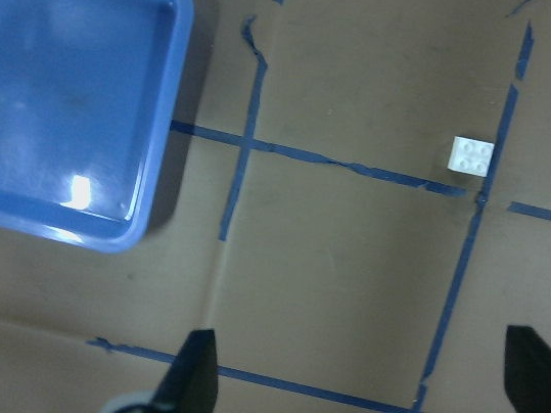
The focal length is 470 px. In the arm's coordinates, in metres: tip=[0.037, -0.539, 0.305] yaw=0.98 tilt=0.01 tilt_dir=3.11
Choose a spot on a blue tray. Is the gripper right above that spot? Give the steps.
Blue tray: pixel (92, 25)
Going straight down, the gripper lands at: (338, 201)
Error right in the picture ≈ -0.229 m
Error up in the picture ≈ 0.171 m
Picture right, in the arm's axes = (cos(yaw), sin(yaw)) = (cos(0.98), sin(0.98)) = (0.557, 0.830)
Picture up, in the arm's axes = (-sin(yaw), cos(yaw)) = (-0.830, 0.557)
Move = error right * picture right + error up * picture up = -0.229 * (0.557, 0.830) + 0.171 * (-0.830, 0.557) = (-0.269, -0.095) m
New position = tip + move = (0.037, -0.539) + (-0.269, -0.095) = (-0.232, -0.634) m
Length of the move = sqrt((-0.269)^2 + (-0.095)^2) = 0.285 m
Lined up (within 0.02 m)? 0.285 >= 0.02, so no
